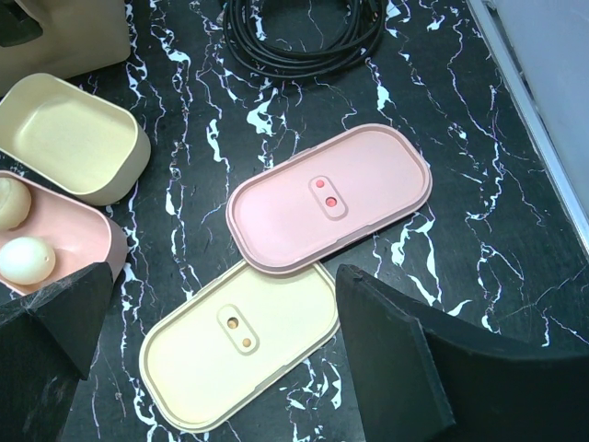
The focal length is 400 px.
How much does the pink lid seen at (355, 183) measure along its longest side? A rough figure will do.
about 185 mm

I need the actual distance from the pink lid seen at (355, 183) to the egg seen at (27, 255), not the on-screen one. A rough figure will do.
about 317 mm

